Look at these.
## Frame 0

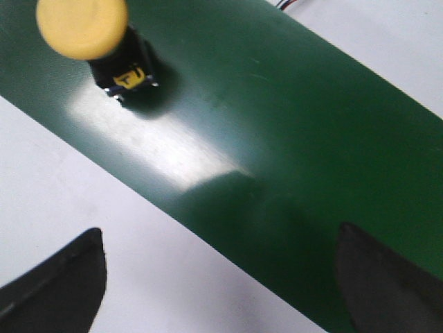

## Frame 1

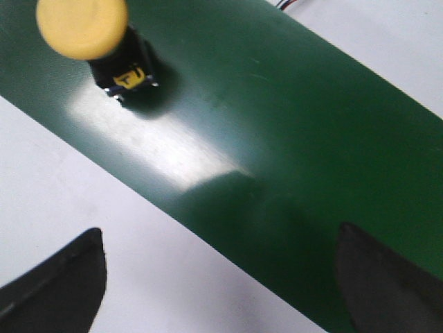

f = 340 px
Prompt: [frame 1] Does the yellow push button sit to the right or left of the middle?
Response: left

